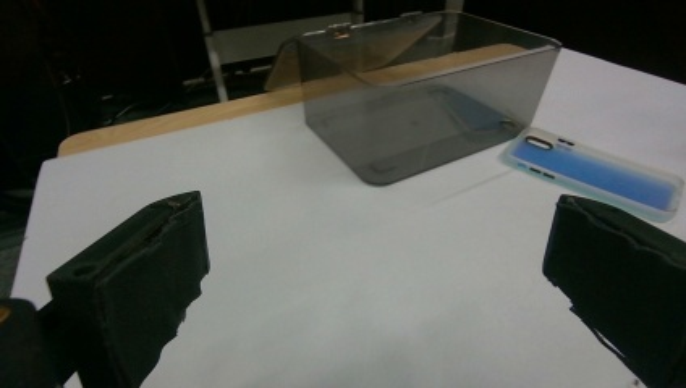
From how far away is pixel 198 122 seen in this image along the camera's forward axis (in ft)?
1.557

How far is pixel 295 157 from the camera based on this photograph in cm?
37.3

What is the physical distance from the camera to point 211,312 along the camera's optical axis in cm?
23.3

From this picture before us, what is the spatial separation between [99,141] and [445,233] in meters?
0.433

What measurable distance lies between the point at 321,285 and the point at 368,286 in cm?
3.3

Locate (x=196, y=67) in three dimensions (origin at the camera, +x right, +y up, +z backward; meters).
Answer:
(-0.712, 0.620, -1.698)

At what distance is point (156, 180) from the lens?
13.57 inches

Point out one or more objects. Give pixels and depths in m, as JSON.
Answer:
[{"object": "box", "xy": [429, 105], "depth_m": 0.299}]

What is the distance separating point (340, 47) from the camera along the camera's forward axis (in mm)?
413

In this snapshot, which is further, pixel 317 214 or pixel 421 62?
pixel 421 62

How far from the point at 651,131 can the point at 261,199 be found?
45.0cm

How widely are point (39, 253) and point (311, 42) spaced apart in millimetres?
318

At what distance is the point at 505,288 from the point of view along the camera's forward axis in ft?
0.806

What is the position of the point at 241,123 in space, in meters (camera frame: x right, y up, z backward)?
(-0.124, 0.087, -0.429)

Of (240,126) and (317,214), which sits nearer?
(317,214)

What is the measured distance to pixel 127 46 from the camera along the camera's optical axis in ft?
4.962

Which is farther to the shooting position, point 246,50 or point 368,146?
point 246,50

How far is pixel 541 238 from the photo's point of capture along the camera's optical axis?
28.1cm
